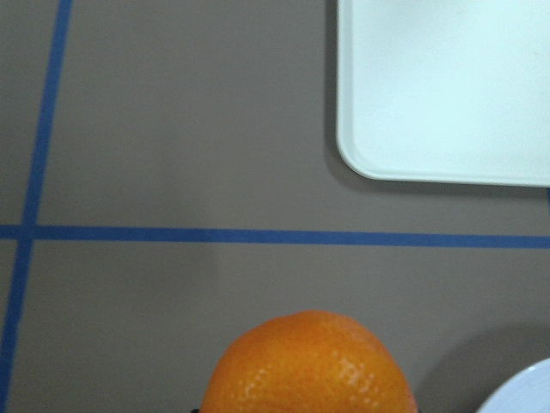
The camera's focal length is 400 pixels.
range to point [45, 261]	10.6 inches
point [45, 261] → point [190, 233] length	3.9 inches
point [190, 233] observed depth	11.2 inches
